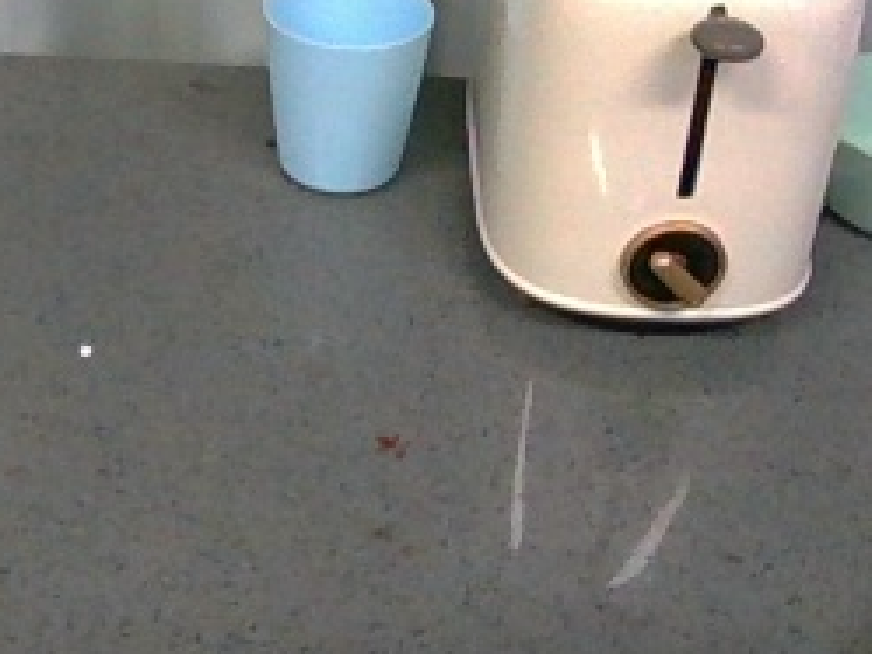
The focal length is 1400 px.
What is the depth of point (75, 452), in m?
0.502
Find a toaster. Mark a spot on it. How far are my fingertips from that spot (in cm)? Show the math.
Where the fingertips would meet: at (433, 471), depth ≈ 10.2 cm
Toaster: at (656, 96), depth ≈ 50.6 cm
Forward = object depth - fingertip depth = 50.6 - 10.2 = 40.4 cm
Right of the fingertips ≈ 11.6 cm
Down from the fingertips ≈ -5.1 cm
Distance = √(forward² + right² + down²) = √(40.4² + 11.6² + (-5.1)²) = 42.3 cm
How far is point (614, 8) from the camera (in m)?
0.496
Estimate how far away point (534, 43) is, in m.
0.525
